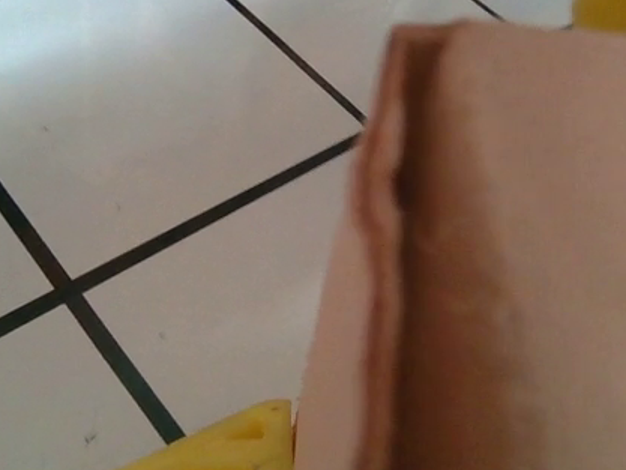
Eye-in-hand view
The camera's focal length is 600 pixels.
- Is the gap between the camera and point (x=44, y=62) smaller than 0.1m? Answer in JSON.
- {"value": false}
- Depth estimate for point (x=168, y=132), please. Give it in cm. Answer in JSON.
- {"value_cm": 15.6}
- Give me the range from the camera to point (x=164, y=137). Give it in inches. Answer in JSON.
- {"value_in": 6.1}
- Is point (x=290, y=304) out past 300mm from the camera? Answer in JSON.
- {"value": false}
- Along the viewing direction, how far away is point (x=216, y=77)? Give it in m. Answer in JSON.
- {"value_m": 0.174}
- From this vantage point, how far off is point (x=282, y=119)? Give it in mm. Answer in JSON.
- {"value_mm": 171}
